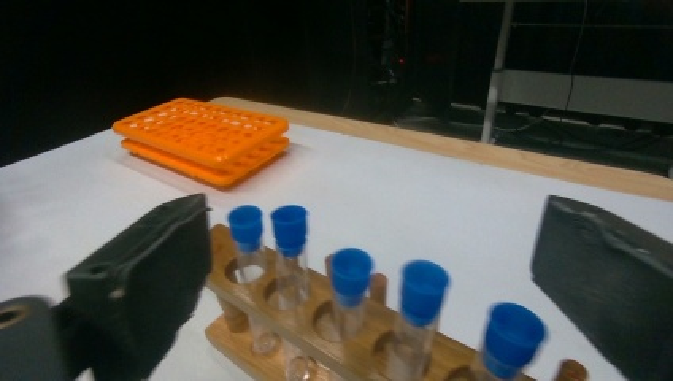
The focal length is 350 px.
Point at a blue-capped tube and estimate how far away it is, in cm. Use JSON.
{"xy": [424, 275], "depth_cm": 12.1}
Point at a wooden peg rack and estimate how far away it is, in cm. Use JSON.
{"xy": [351, 359], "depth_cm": 13.5}
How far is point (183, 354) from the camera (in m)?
0.235
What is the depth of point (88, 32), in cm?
102.6
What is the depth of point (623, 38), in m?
1.480
